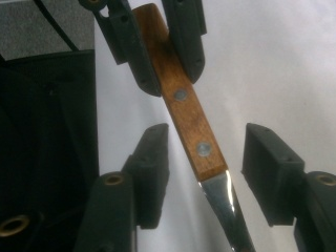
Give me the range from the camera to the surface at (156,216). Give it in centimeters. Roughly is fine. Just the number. 8
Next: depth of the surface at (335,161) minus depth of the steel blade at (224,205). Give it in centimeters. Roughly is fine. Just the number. 5
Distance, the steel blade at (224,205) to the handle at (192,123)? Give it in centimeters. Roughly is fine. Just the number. 3
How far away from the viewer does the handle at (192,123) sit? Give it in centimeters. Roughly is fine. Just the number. 9
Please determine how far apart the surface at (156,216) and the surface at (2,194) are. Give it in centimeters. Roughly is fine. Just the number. 12
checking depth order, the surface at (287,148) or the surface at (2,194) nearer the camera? surface at (287,148)
